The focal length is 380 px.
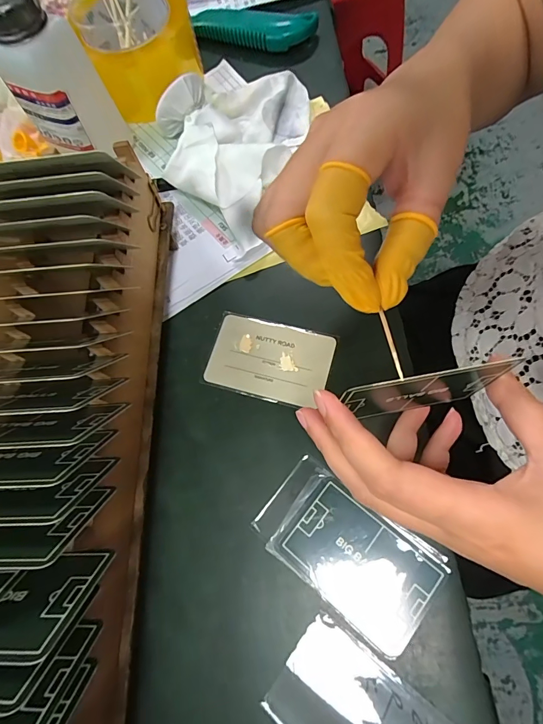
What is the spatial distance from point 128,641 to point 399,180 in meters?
0.27

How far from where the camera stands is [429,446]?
0.716 feet

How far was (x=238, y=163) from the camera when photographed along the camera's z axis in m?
0.29

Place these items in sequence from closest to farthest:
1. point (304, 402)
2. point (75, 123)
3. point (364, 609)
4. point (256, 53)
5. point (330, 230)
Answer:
point (330, 230), point (364, 609), point (304, 402), point (75, 123), point (256, 53)

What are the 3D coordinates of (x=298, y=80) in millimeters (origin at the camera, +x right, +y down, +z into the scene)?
(26, -262, 354)

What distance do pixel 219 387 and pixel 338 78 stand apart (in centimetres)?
31.8

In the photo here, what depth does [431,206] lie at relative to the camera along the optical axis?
0.545 ft

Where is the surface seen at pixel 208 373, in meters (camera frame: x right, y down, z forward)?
(-0.045, 0.008, 0.271)

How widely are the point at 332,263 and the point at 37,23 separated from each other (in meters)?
0.27

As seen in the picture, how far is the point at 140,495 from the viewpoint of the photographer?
9.04 inches

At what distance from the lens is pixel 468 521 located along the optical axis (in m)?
0.15

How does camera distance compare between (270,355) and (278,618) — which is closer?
(278,618)

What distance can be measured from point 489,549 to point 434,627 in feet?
0.30

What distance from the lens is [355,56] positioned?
45.16 inches

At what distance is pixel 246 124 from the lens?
1.102 feet

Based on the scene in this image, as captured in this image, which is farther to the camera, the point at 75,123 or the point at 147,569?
the point at 75,123

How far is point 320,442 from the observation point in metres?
0.20

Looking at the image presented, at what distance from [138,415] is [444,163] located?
0.21 metres

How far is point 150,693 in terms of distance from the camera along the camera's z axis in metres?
0.21

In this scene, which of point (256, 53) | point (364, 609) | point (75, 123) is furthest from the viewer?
point (256, 53)

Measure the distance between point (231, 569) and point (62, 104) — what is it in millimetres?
342

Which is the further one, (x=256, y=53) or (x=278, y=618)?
(x=256, y=53)

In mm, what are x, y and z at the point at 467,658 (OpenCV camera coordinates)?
(105, 159, 203)
